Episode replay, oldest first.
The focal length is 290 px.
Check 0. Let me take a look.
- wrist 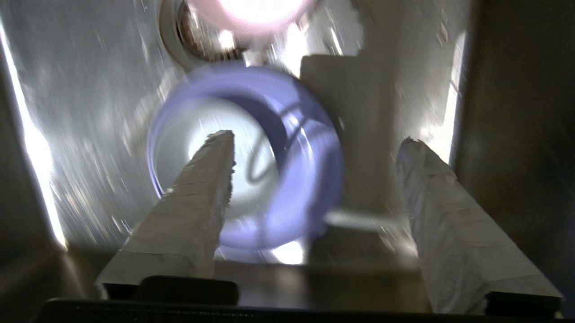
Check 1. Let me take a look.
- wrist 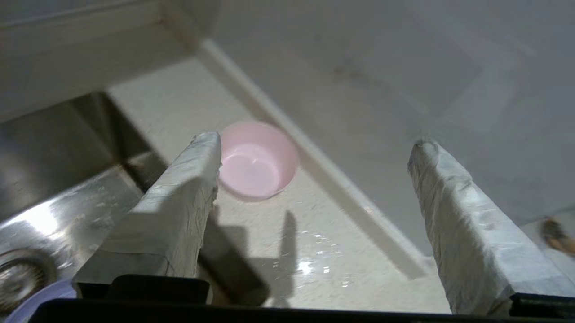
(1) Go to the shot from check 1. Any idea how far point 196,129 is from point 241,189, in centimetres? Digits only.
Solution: 12.6
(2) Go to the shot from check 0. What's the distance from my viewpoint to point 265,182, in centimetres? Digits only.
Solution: 31.0
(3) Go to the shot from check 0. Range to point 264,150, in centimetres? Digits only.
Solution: 30.2
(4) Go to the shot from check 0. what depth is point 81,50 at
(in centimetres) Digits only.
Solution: 30.8
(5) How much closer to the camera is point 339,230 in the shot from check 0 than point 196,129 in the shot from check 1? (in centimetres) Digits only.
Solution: 13.4
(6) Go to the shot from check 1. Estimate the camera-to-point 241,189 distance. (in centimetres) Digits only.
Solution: 43.3
